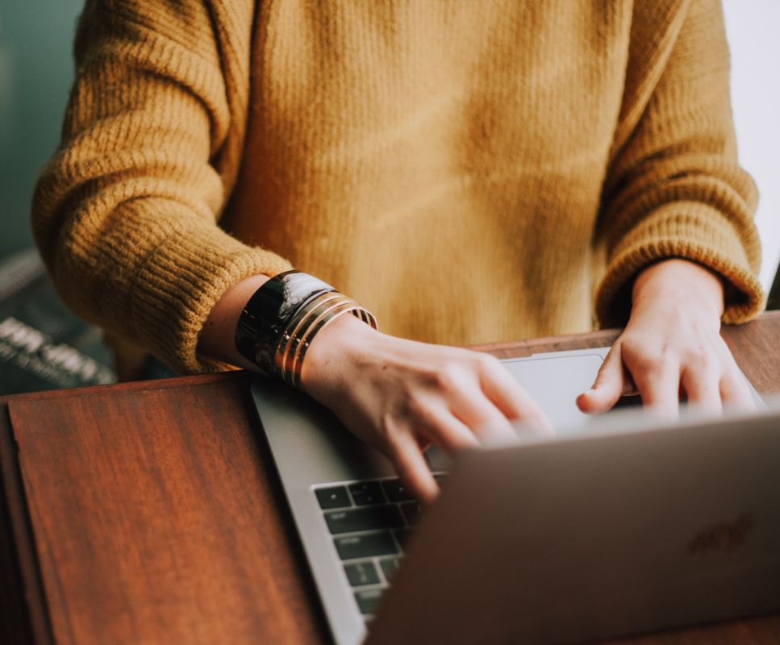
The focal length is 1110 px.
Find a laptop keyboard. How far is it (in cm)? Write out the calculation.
Location: (369, 533)
Opposite edges: (369, 480), (369, 618)
Size in pixels = 618 - 480 = 138 px
Real size ≈ 7.3 cm
Depth = focal length × real size / size in pixels = 1110 × 7.3 / 138 = 58.7 cm
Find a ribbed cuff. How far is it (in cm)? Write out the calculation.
Location: (686, 244)
Opposite edges: (607, 267), (759, 255)
Size in pixels = √((759 - 607)² + (267 - 255)²) = 152 px
Real size ≈ 11.3 cm
Depth = focal length × real size / size in pixels = 1110 × 11.3 / 152 = 82.5 cm
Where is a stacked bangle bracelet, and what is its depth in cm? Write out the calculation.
Location: (290, 322)
Opposite edges: (242, 355), (337, 292)
Size in pixels = √((337 - 242)² + (355 - 292)²) = 114 px
Real size ≈ 6.9 cm
Depth = focal length × real size / size in pixels = 1110 × 6.9 / 114 = 67.2 cm
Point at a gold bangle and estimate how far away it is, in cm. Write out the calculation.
Location: (310, 330)
Opposite edges: (273, 369), (348, 297)
Size in pixels = √((348 - 273)² + (369 - 297)²) = 104 px
Real size ≈ 6.2 cm
Depth = focal length × real size / size in pixels = 1110 × 6.2 / 104 = 66.2 cm
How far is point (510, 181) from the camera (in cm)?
95.2
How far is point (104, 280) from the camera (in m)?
0.736
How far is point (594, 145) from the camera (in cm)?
93.5
